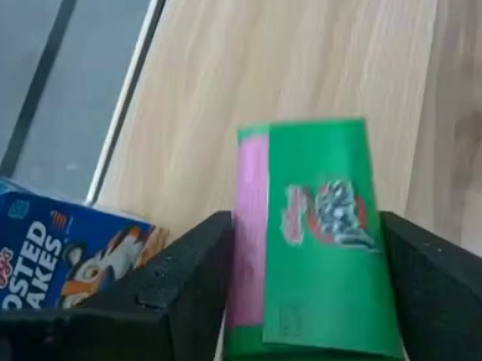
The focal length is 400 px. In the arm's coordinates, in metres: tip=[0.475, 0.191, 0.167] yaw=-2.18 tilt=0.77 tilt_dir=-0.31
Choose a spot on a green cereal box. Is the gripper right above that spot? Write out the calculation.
Green cereal box: at (317, 236)
Going straight down, the gripper lands at: (305, 228)
Error right in the picture ≈ 0.005 m
Error up in the picture ≈ -0.006 m
Picture right, in the arm's axes = (cos(yaw), sin(yaw)) = (cos(-2.18), sin(-2.18)) = (-0.572, -0.820)
Picture up, in the arm's axes = (-sin(yaw), cos(yaw)) = (0.820, -0.572)
Move = error right × picture right + error up × picture up = 0.005 × (-0.572, -0.820) + (-0.006) × (0.820, -0.572) = (-0.008, -0.001) m
New position = tip + move = (0.475, 0.191) + (-0.008, -0.001) = (0.467, 0.190) m
Distance to move = √((-0.008)² + (-0.001)²) = 0.008 m
Lined up (within 0.02 m)? 0.008 < 0.02, so yes
